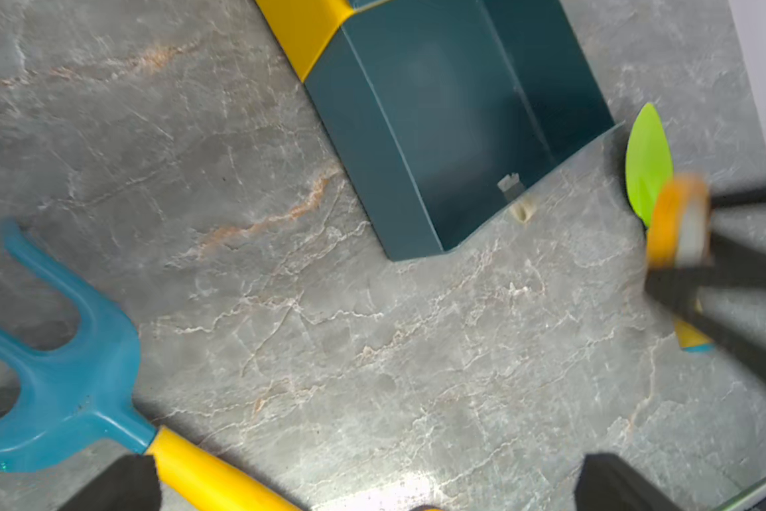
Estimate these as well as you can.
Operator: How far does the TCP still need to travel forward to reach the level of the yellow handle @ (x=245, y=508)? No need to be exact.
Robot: 3 inches ahead.
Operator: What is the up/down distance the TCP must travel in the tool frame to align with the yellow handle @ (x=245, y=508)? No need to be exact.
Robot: The yellow handle @ (x=245, y=508) is 5 inches down.
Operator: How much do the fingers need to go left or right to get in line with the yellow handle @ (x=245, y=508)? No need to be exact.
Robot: For the yellow handle @ (x=245, y=508): 2 inches to the left.
